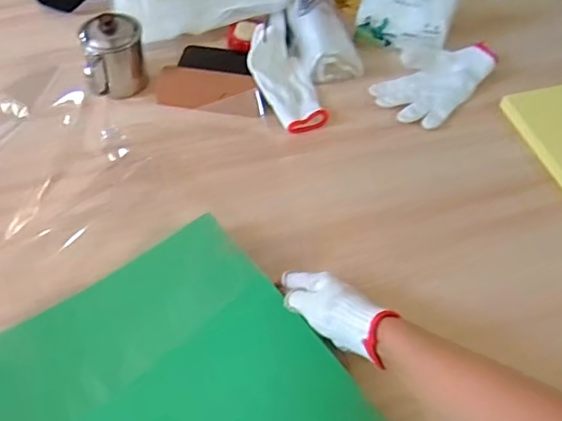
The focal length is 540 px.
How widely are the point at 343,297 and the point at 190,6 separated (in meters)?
0.64

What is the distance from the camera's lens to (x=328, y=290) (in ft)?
1.79

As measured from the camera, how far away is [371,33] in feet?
3.26

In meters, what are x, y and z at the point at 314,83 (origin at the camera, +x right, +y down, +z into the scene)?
(0.054, -0.212, 0.905)

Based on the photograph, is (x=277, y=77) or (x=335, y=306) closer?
(x=335, y=306)

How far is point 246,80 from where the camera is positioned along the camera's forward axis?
82.1 cm

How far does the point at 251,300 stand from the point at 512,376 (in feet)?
0.85

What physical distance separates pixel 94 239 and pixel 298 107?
373mm

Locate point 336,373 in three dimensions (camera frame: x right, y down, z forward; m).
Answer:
(0.054, 0.161, 0.531)

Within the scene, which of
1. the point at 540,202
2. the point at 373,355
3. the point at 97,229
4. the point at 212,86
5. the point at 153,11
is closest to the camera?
the point at 373,355

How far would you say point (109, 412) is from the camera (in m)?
0.51

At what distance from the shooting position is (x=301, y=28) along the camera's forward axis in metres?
0.93

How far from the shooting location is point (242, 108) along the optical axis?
823 millimetres

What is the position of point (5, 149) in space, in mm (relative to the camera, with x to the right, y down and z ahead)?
(-402, -90, 756)

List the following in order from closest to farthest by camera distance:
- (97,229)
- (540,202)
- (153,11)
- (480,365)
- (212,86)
1. (480,365)
2. (97,229)
3. (540,202)
4. (212,86)
5. (153,11)

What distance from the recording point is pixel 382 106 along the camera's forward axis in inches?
35.06

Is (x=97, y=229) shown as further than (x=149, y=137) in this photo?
No

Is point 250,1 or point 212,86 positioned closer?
point 212,86

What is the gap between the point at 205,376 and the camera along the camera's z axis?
21.28 inches

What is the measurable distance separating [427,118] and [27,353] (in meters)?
0.67

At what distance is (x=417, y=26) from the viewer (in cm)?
95.9

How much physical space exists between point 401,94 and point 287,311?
0.50 m

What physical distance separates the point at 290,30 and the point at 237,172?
1.098 feet
